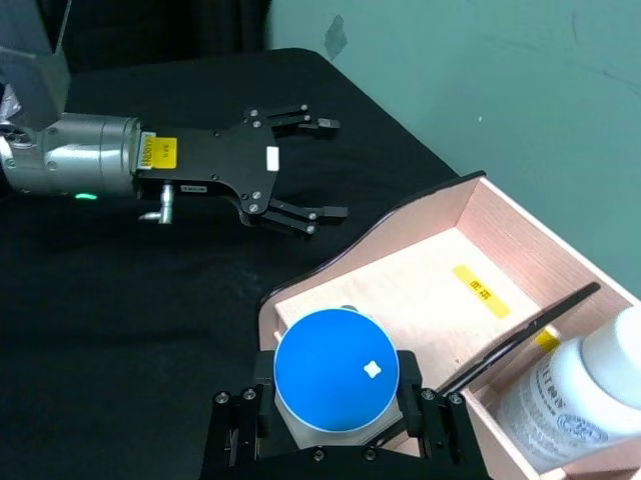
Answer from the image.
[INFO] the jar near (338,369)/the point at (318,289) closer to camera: the jar near (338,369)
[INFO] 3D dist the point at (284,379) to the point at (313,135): 8.9 in
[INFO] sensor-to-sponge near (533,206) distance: sponge not visible
